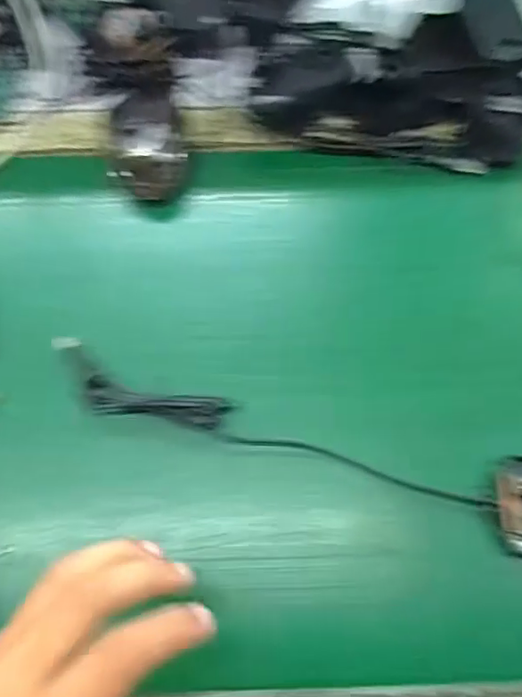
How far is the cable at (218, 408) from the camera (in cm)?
34.9
